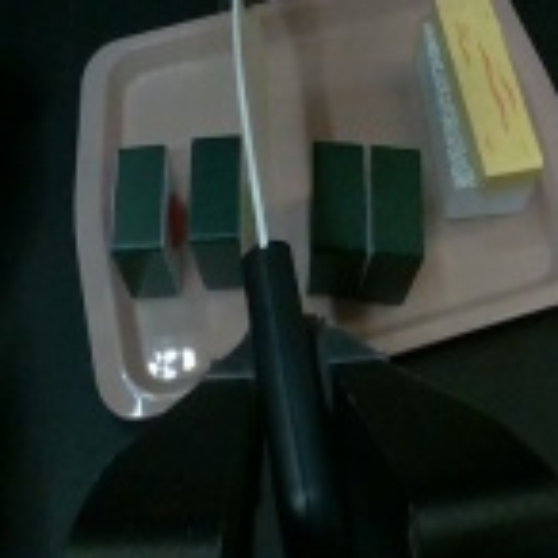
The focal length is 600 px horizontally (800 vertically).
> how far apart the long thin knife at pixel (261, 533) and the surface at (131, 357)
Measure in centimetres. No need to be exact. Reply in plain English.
This photo doesn't show any long thin knife.
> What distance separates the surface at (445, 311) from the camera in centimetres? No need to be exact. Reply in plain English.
In camera coordinates, the surface at (445, 311) has a depth of 29 centimetres.
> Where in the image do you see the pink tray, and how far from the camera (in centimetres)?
(533, 269), 30 centimetres
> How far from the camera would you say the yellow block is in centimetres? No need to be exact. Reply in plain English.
As far as I can tell, the yellow block is 29 centimetres from the camera.
